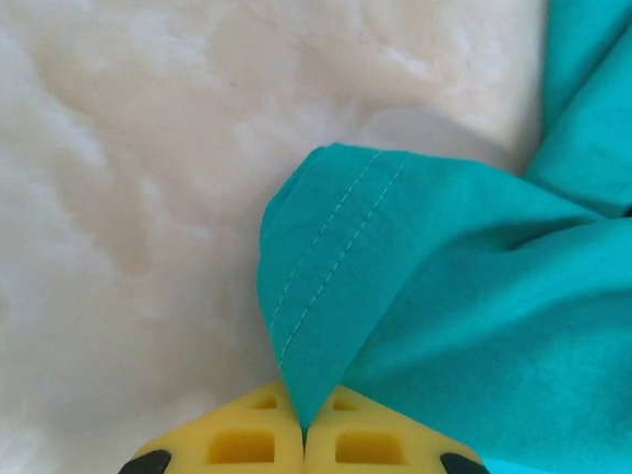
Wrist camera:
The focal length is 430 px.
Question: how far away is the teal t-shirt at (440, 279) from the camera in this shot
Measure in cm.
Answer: 11.5

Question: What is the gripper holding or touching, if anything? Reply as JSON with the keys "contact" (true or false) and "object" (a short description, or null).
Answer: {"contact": true, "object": "teal fabric"}

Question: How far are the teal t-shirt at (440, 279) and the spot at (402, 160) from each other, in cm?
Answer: 3.3

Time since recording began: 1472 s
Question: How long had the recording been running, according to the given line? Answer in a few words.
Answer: 1472 seconds

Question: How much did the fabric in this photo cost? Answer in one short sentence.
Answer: The photo doesn't show what the fabric cost, so I can't tell.

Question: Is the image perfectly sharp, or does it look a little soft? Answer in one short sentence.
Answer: The image looks a little soft rather than perfectly sharp.

